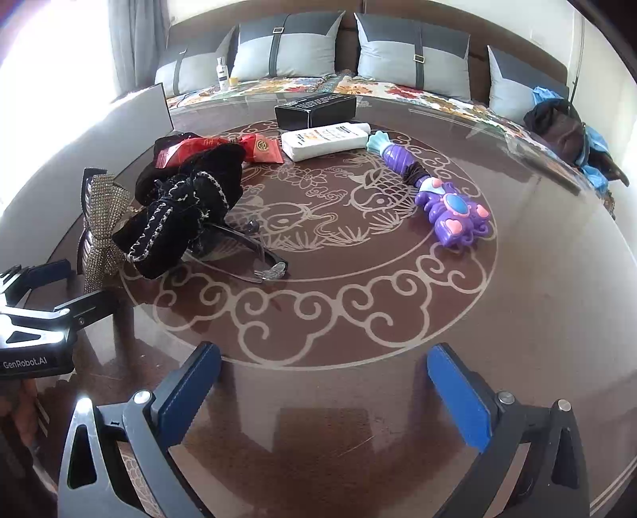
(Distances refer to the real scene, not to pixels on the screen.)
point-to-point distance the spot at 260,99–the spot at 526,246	19.8 inches.
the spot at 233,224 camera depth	6.6 inches.
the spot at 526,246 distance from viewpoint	6.3 inches.
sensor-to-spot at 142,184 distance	6.1 inches.
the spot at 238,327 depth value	4.8 inches.
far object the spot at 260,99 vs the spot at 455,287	The spot at 260,99.
